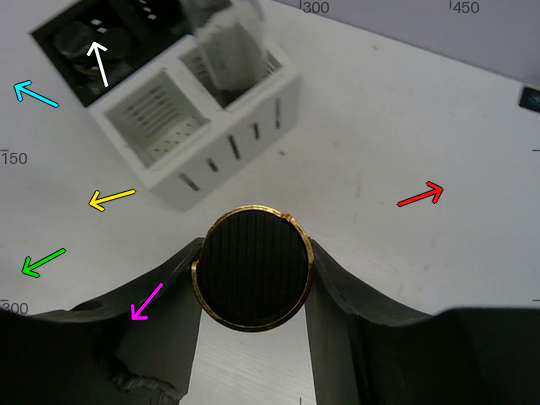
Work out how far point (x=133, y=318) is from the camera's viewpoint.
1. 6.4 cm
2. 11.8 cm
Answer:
1.
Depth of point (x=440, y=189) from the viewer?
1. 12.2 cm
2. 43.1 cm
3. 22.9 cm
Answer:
2.
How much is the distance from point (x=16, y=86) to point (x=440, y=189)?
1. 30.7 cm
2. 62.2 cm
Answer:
2.
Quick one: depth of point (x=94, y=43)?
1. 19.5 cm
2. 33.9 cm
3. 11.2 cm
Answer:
2.
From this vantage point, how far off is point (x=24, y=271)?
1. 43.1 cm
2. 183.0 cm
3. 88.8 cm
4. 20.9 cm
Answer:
1.
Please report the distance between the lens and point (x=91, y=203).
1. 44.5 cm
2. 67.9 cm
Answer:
1.
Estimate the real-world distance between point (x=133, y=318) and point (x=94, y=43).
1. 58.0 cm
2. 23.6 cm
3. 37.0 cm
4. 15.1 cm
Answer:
3.
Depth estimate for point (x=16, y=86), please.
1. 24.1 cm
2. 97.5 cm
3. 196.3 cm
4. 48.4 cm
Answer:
4.
